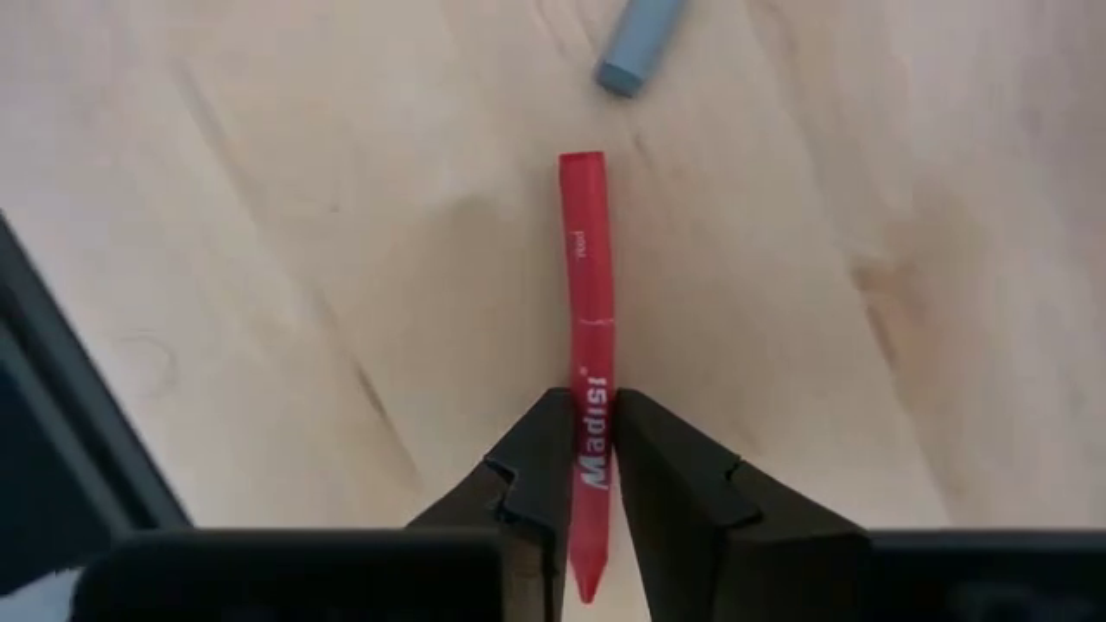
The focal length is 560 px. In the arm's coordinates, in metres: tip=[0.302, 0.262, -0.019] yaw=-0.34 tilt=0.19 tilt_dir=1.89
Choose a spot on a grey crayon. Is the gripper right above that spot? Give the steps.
Grey crayon: at (640, 44)
Spot straight below the gripper: (605, 410)
Error right in the image ≈ 0.005 m
Error up in the image ≈ 0.064 m
Image right, in the arm's axes = (cos(yaw), sin(yaw)) = (cos(-0.34), sin(-0.34)) = (0.943, -0.333)
Image up, in the arm's axes = (-sin(yaw), cos(yaw)) = (0.333, 0.943)
Move = error right × image right + error up × image up = 0.005 × (0.943, -0.333) + 0.064 × (0.333, 0.943) = (0.026, 0.059) m
New position = tip + move = (0.302, 0.262) + (0.026, 0.059) = (0.328, 0.321) m
Length of the move = √(0.026² + 0.059²) = 0.064 m
Lined up (within 0.02 m)? 0.064 ≥ 0.02, so no
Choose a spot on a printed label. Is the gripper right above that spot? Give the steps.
Printed label: at (591, 453)
Spot straight below the gripper: (605, 410)
Error right in the image ≈ -0.002 m
Error up in the image ≈ -0.003 m
Image right, in the arm's axes = (cos(yaw), sin(yaw)) = (cos(-0.34), sin(-0.34)) = (0.943, -0.333)
Image up, in the arm's axes = (-sin(yaw), cos(yaw)) = (0.333, 0.943)
Move = error right × image right + error up × image up = -0.002 × (0.943, -0.333) + (-0.003) × (0.333, 0.943) = (-0.003, -0.002) m
New position = tip + move = (0.302, 0.262) + (-0.003, -0.002) = (0.299, 0.260) m
Length of the move = √((-0.003)² + (-0.002)²) = 0.004 m
Lined up (within 0.02 m)? 0.004 < 0.02, so yes
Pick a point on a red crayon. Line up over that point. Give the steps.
Red crayon: at (584, 294)
Spot straight below the gripper: (605, 410)
Error right in the image ≈ -0.004 m
Error up in the image ≈ 0.025 m
Image right, in the arm's axes = (cos(yaw), sin(yaw)) = (cos(-0.34), sin(-0.34)) = (0.943, -0.333)
Image up, in the arm's axes = (-sin(yaw), cos(yaw)) = (0.333, 0.943)
Move = error right × image right + error up × image up = -0.004 × (0.943, -0.333) + 0.025 × (0.333, 0.943) = (0.005, 0.025) m
New position = tip + move = (0.302, 0.262) + (0.005, 0.025) = (0.307, 0.287) m
Length of the move = √(0.005² + 0.025²) = 0.025 m
Lined up to begin with (within 0.02 m)? 0.025 ≥ 0.02, so no
